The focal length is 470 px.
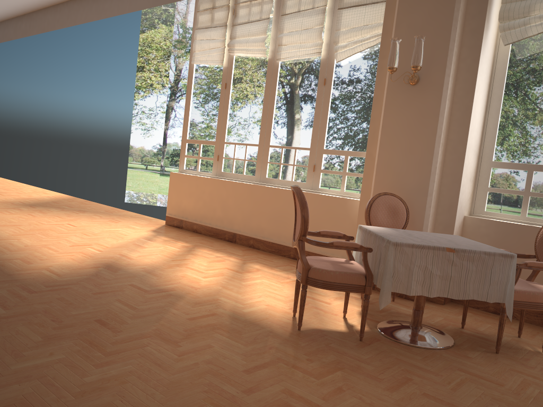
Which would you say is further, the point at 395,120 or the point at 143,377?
the point at 395,120

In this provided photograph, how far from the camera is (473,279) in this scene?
2.82 m

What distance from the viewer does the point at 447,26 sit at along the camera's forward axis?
400cm

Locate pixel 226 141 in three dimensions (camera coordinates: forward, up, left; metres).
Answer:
(6.49, 0.93, 0.62)

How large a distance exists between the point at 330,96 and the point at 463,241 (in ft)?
8.96

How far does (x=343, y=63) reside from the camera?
5.27m

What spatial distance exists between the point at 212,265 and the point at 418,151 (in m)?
2.23

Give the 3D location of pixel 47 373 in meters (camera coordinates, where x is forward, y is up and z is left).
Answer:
(2.09, -0.73, 0.99)

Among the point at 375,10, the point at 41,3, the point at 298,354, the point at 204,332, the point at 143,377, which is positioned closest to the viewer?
the point at 143,377

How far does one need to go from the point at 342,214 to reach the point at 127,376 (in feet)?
10.9

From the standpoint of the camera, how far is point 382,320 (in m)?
3.49

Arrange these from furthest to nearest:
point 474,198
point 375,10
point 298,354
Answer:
point 375,10 > point 474,198 > point 298,354

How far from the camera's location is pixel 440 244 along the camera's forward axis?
2.90 metres

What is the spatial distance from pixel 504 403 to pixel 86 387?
1979 millimetres

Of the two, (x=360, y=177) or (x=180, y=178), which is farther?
(x=180, y=178)

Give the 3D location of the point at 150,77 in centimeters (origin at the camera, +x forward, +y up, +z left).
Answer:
(1266, 355, 326)

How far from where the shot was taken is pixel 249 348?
264 centimetres

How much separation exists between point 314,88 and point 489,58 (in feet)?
6.52

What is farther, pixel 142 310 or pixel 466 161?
pixel 466 161

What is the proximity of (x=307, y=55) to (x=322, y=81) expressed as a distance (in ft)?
1.24

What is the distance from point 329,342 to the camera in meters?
2.90

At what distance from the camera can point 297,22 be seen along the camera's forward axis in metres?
5.61

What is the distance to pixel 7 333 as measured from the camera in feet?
8.11
